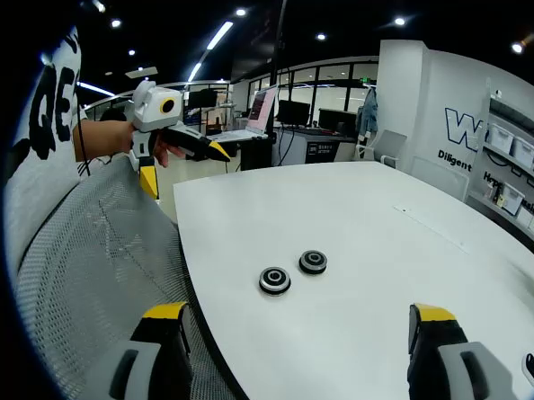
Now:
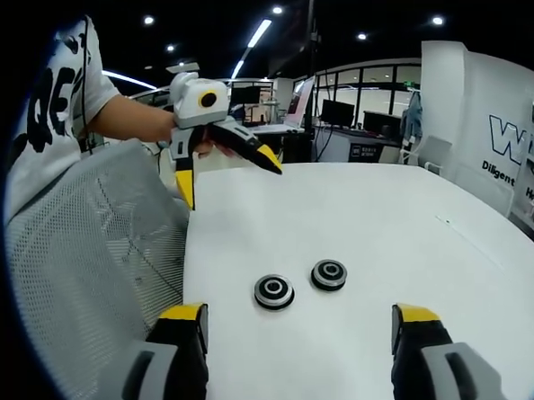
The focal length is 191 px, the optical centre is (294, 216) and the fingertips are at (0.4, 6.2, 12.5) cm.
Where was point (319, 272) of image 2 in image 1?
[306, 260]
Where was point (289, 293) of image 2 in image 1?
[287, 280]
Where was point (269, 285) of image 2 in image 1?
[271, 275]
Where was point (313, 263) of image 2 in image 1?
[299, 254]
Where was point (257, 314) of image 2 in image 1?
[263, 299]
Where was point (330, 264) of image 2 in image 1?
[313, 254]
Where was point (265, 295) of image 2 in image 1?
[269, 283]
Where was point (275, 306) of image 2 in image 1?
[277, 291]
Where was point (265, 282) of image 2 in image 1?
[268, 273]
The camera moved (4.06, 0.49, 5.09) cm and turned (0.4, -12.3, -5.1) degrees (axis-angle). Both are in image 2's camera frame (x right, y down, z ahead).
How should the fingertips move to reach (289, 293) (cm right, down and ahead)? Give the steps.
Match in image 1: (287, 280)
Lens distortion: small
Without the rotation = (287, 280) rotated by (-0.4, 12.3, 5.1) degrees = (322, 283)
Disparity in x = 322 − 289 = 33 px
Pixels from centre = 322 − 294 = 28 px
Depth = (focal length × move right − pixels from centre × move ahead) ÷ disparity = (191 × 4.06 − 28 × 5.09) ÷ 33 = (775.46 − 142.52) ÷ 33 = 632.94 ÷ 33 = 19.2 cm
Right of the camera ≈ -0.6 cm
Down from the camera ≈ 8.2 cm
From the fingertips = (right, down, depth) − fingertips = (-0.6, 8.2, 19.2) − (0.4, 6.2, 12.5) = (-1.0, 2.0, 6.7) cm
Between the fingers? no
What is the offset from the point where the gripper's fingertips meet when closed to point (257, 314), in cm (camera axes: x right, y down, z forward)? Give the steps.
Match in image 1: (263, 299)
Lens distortion: large, but it mostly cancels out here
Without the rotation = (263, 299) rotated by (-0.4, 12.3, 5.1) degrees = (297, 298)
Disparity in x = 297 − 257 = 40 px
Pixels from centre = 297 − 294 = 3 px
Depth = (focal length × move right − pixels from centre × move ahead) ÷ disparity = (191 × 4.06 − 3 × 5.09) ÷ 40 = (775.46 − 15.27) ÷ 40 = 760.19 ÷ 40 = 19.0 cm
Right of the camera ≈ -4.1 cm
Down from the camera ≈ 10.8 cm
From the fingertips = (right, down, depth) − fingertips = (-4.1, 10.8, 19.0) − (0.4, 6.2, 12.5) = (-4.5, 4.6, 6.5) cm
Between the fingers? no
